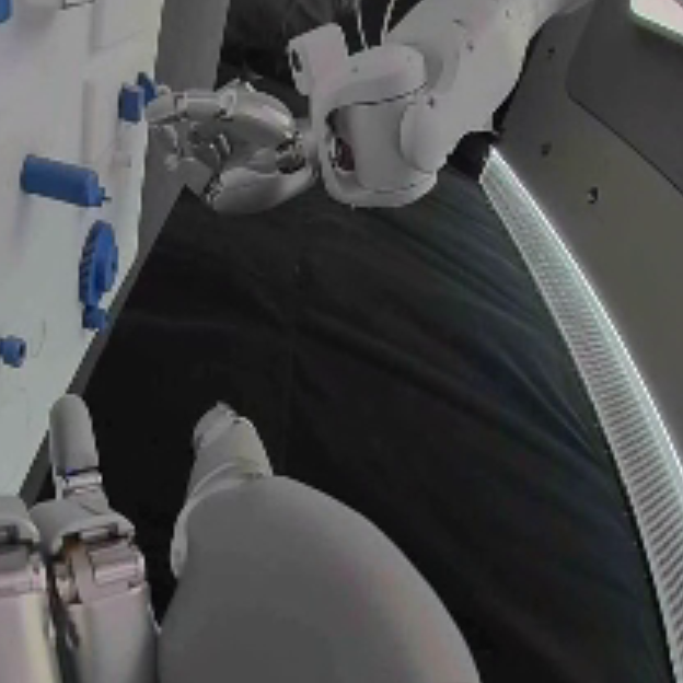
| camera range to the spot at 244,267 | 1.36 metres |
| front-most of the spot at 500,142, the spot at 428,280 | the spot at 428,280 |
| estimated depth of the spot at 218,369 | 1.06 metres |
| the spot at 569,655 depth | 1.04 metres |
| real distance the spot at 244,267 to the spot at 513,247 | 1.86 metres |
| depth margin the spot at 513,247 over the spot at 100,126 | 2.36 metres |
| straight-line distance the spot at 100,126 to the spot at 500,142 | 3.42 metres |
